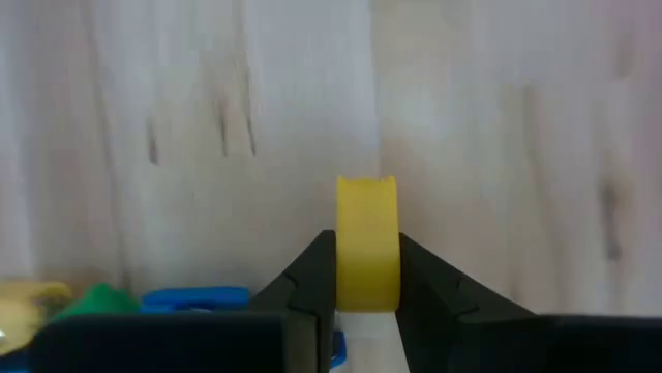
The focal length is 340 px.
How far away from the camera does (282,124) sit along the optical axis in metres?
0.120

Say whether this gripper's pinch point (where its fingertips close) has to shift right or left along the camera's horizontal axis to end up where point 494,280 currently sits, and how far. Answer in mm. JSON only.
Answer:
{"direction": "right", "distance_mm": 49}

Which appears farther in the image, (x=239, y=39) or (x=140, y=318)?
(x=239, y=39)

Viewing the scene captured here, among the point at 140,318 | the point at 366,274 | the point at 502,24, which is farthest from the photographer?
the point at 502,24

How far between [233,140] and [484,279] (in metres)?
0.104

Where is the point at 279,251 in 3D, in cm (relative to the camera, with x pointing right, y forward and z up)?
(-1.9, 12.3, -2.3)

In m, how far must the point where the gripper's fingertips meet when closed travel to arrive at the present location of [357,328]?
0.037

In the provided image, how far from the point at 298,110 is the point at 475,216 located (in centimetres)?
7.4

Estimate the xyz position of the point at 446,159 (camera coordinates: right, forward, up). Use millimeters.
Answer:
(41, 120, 10)

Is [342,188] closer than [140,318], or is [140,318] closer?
[140,318]

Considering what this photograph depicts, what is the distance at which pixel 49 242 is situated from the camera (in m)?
0.125

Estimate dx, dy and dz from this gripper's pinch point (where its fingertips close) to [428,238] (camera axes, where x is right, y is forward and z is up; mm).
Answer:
(25, 13, 0)

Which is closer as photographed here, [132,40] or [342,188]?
[342,188]

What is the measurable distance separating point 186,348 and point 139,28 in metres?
0.124

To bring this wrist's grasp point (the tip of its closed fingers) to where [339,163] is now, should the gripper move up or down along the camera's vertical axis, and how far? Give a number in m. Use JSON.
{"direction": "up", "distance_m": 0.027}

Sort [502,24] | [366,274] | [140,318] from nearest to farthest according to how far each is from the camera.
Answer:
1. [140,318]
2. [366,274]
3. [502,24]

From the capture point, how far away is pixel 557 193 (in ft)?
0.392

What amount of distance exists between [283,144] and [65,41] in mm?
87

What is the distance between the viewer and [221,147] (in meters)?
0.121

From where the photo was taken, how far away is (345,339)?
0.410ft

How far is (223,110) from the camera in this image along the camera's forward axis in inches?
4.74

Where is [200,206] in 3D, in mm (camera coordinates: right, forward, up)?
(-48, 123, -7)

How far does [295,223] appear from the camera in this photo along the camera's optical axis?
0.123 meters

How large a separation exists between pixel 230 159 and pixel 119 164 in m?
0.041

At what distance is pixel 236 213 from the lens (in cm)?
12.3

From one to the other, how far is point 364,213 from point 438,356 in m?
0.038

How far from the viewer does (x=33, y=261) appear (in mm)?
126
